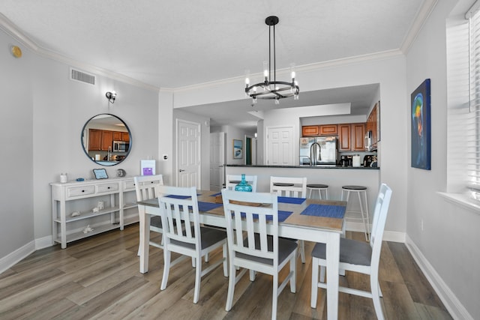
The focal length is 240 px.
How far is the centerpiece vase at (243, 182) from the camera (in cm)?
237.9
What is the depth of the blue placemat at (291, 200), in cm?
253.9
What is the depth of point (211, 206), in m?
2.33
